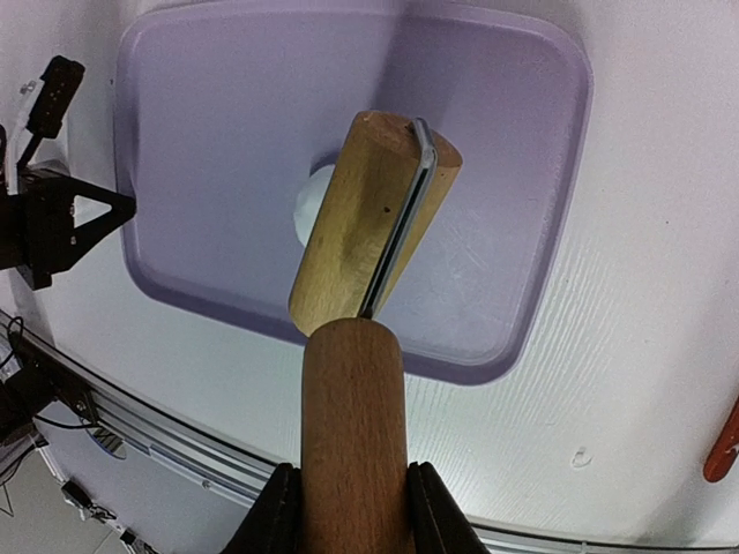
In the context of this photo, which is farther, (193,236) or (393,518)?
(193,236)

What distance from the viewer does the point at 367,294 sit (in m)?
0.126

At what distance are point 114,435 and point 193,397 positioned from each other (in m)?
0.209

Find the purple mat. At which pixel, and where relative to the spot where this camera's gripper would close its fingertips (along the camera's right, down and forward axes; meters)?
[232,128], offset (-0.084, -0.146, 0.140)

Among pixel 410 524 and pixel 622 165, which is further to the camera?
pixel 622 165

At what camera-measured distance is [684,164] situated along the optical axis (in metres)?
0.168

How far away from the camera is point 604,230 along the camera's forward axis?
197 millimetres

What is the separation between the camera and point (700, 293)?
0.190 meters

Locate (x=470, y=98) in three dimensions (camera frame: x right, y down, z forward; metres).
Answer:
(0.058, -0.095, 0.192)

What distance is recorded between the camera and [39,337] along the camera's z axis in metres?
0.427

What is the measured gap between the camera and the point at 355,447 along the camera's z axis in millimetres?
80

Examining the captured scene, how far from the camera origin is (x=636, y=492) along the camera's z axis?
0.261 m

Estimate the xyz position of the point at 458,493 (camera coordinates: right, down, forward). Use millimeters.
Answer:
(86, 190, 310)

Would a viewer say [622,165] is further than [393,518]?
Yes

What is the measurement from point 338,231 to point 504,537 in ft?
1.159

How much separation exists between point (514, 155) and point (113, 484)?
72.6 centimetres

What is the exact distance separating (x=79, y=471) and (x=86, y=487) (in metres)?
0.066

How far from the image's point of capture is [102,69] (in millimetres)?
242
